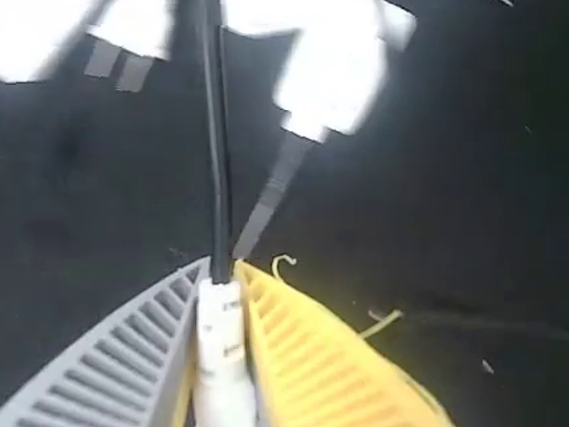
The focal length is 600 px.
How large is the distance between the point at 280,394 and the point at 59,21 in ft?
0.564

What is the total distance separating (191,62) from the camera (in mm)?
222

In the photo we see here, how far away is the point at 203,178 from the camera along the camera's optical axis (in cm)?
23.7

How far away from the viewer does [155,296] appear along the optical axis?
0.114 meters

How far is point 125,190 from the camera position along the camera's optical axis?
239mm

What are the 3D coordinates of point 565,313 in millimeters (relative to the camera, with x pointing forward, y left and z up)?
(257, -117, -42)

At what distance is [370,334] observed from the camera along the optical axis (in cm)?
26.0

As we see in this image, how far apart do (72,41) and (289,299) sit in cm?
14.8

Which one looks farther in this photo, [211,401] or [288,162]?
[288,162]

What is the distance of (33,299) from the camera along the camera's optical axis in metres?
0.254

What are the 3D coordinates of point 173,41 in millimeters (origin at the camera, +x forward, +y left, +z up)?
(220, 41, 63)

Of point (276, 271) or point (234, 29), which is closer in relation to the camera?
point (234, 29)

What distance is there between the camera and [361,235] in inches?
9.67

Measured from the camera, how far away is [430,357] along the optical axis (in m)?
0.263

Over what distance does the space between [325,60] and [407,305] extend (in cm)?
11.1

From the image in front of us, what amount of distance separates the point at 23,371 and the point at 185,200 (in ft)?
0.349

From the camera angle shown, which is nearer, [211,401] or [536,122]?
[211,401]

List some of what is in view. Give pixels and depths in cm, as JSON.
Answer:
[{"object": "pronged plug", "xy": [139, 16], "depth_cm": 21.3}]
